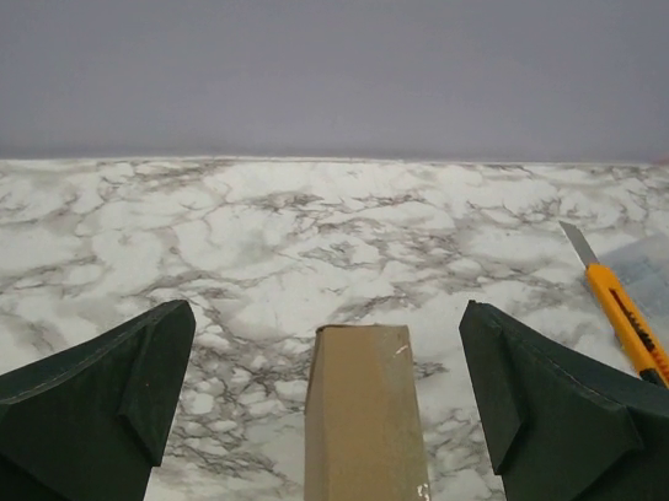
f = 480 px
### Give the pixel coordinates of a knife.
(625, 322)

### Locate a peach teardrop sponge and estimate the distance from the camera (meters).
No peach teardrop sponge in view, so I can't say.

